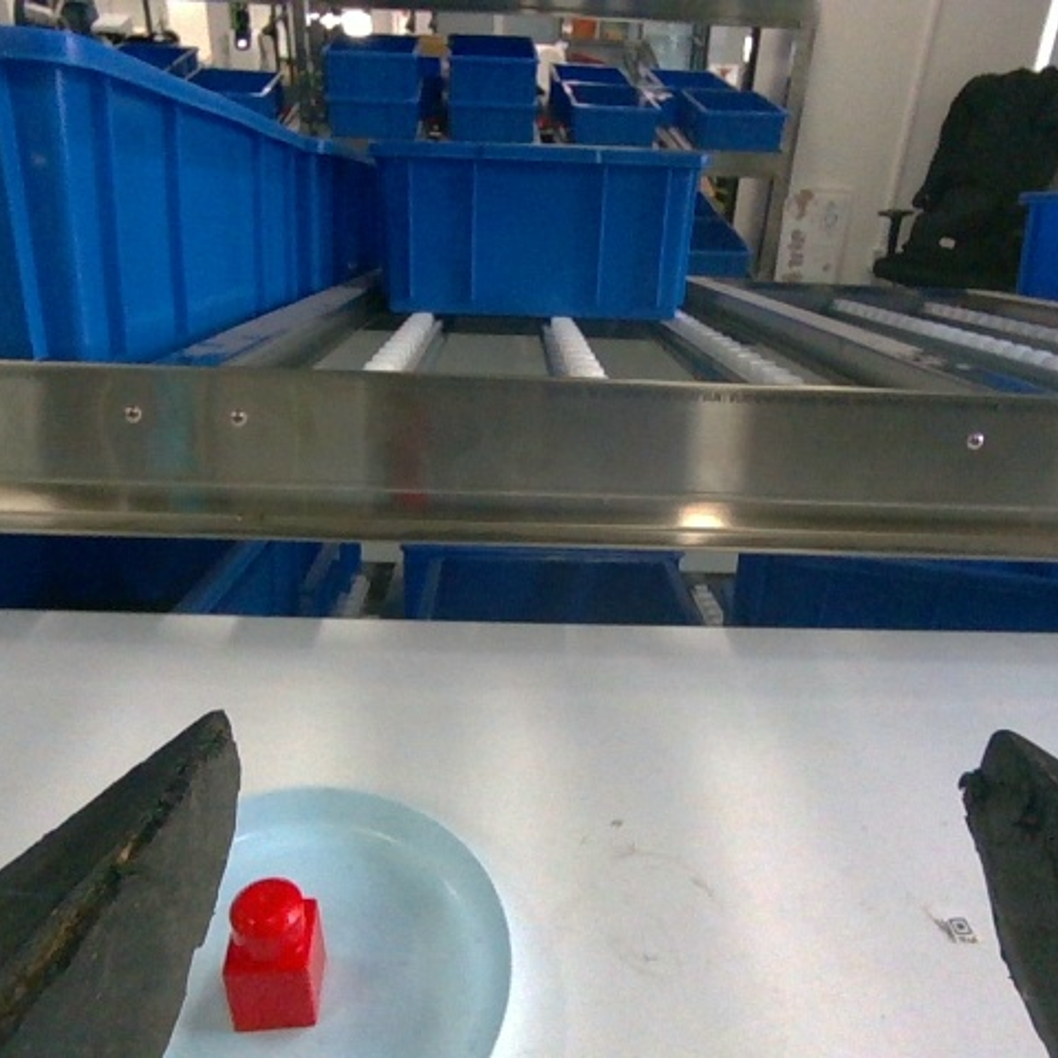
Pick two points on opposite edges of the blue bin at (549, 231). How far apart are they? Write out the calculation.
Real span ≈ 32.5 cm
Endpoints: (384, 227), (688, 235)
Span in the image = sqrt((688 - 384)^2 + (235 - 227)^2) = 304 px
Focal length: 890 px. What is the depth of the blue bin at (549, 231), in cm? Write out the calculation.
Depth = focal length * real span / span in the image = 890 * 32.5 / 304 = 95.1 cm
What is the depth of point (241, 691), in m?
0.52
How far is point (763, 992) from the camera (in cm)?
36.1
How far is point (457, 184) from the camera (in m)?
0.91
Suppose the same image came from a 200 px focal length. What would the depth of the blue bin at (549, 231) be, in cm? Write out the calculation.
Depth = focal length * real span / span in the image = 200 * 32.5 / 304 = 21.4 cm
